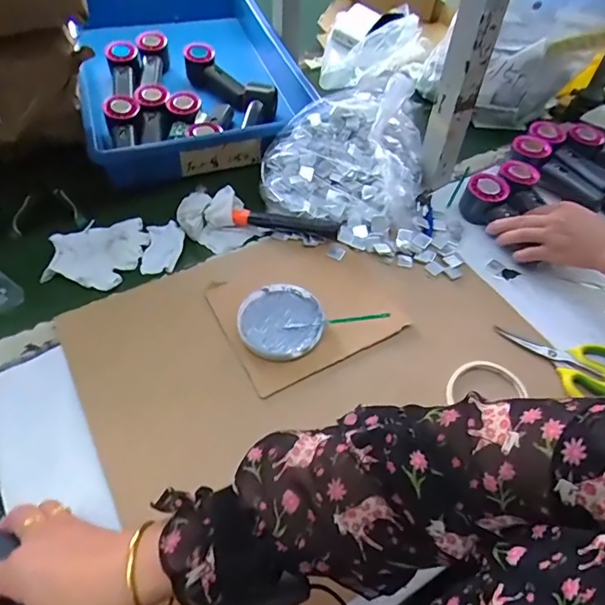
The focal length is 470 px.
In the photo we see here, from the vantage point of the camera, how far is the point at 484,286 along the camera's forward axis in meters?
0.629

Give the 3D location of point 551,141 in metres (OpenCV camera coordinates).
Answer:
(0.390, -0.253, 0.741)

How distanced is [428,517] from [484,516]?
0.034m

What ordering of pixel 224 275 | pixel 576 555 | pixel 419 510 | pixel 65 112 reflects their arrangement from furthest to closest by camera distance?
1. pixel 65 112
2. pixel 224 275
3. pixel 419 510
4. pixel 576 555

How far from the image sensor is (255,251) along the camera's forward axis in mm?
634

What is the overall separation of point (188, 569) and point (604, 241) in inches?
21.96

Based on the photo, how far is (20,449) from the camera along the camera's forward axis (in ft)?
1.550

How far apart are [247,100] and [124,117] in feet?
0.693

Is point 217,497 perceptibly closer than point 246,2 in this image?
Yes

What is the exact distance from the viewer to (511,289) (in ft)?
2.063

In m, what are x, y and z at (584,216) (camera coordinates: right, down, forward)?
(0.361, -0.110, 0.605)

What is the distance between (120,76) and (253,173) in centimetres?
32.8

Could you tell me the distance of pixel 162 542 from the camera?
0.992ft

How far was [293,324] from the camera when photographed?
56.3cm

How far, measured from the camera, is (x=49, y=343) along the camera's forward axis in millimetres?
544

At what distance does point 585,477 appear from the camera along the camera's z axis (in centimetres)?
24.3

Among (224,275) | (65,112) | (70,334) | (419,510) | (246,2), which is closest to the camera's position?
(419,510)

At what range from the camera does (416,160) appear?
0.710 meters

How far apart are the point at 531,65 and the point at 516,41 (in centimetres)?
6.7

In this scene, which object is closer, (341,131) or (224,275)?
(224,275)

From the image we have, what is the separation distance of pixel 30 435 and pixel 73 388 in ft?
0.193

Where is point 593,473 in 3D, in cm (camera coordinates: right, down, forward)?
(14.8, 8.7, 24.0)

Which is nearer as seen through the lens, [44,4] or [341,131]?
[44,4]
